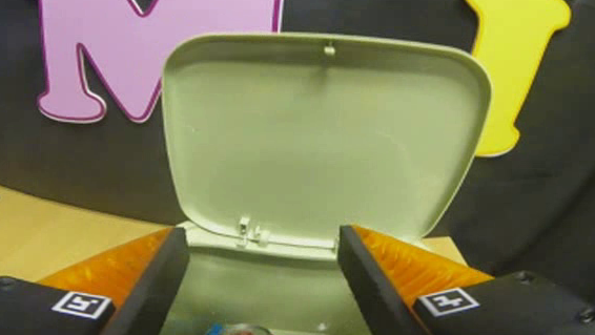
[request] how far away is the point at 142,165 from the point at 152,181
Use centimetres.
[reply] 3.5 centimeters
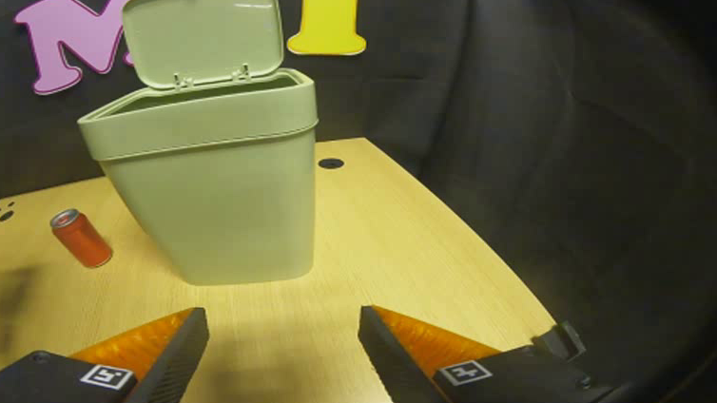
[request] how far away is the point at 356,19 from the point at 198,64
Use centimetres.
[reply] 35.4 centimeters
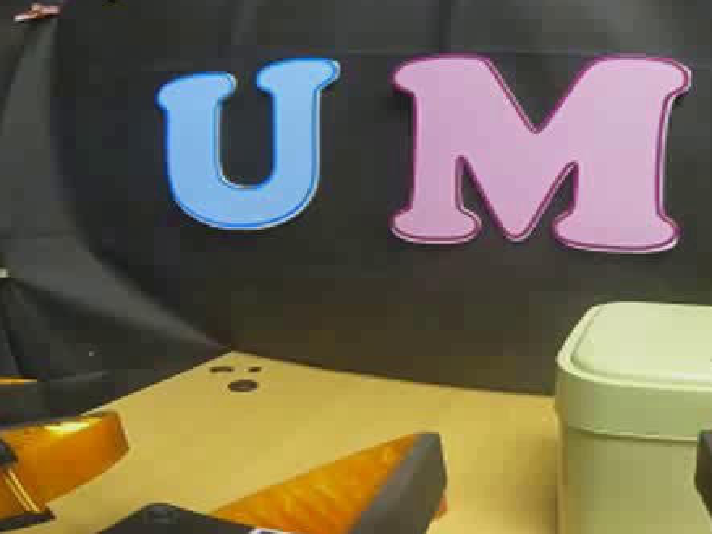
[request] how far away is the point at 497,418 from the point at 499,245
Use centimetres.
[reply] 28.9 centimeters
